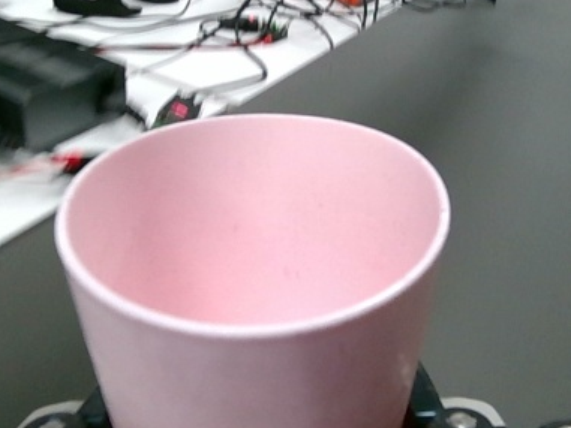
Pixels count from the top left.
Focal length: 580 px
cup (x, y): <260, 285>
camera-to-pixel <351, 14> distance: 97 centimeters
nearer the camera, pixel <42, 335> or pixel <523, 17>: Pixel <42, 335>
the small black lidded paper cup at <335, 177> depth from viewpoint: Not in this picture
